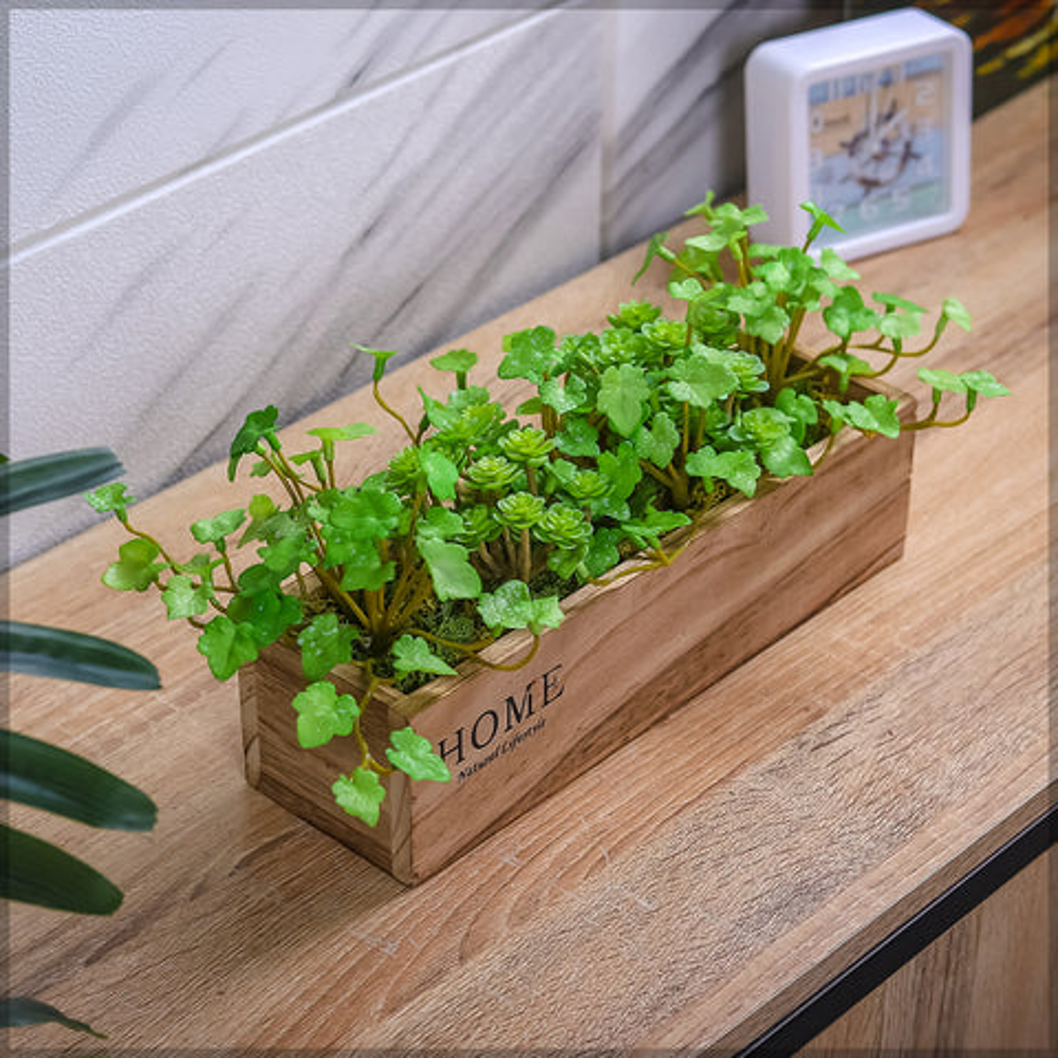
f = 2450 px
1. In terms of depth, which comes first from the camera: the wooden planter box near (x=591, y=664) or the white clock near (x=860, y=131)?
the wooden planter box
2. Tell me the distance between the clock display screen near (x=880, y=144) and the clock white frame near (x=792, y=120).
roughly 0.066 m
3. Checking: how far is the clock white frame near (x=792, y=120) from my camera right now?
roughly 1.097 m
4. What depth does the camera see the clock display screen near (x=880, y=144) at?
roughly 1.144 m
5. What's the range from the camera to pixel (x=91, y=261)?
roughly 0.942 m
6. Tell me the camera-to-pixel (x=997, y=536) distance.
roughly 0.994 m
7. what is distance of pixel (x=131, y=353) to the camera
roughly 0.971 m
